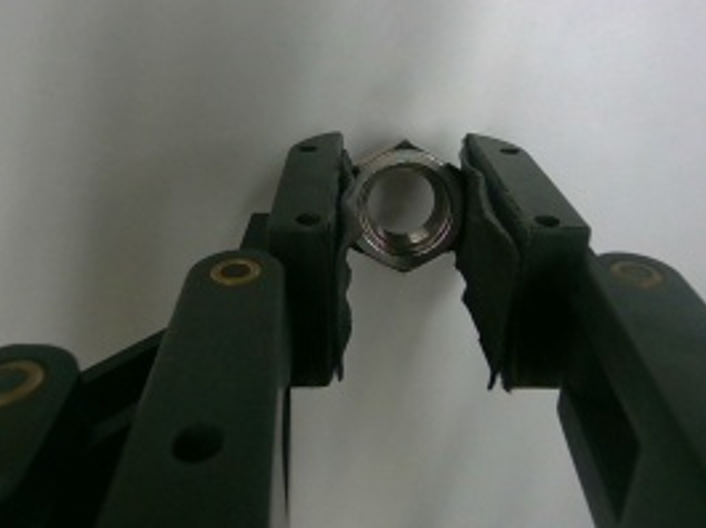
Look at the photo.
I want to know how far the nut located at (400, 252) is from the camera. 10 centimeters
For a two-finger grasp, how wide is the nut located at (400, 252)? 2 centimeters
